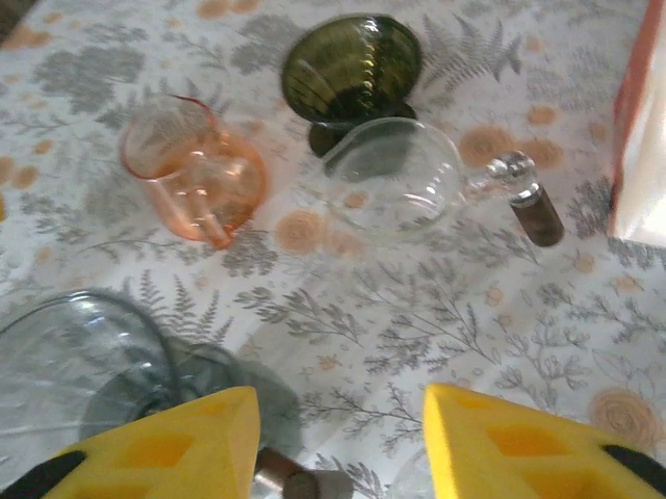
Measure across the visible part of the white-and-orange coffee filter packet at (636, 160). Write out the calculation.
Actual span ≈ 14.5 cm
Endpoints: (636, 38), (636, 241)
Apparent span = 241 - 38 = 203 px
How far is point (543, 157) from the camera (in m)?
0.33
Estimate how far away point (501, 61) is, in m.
0.37
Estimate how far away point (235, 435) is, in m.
0.07
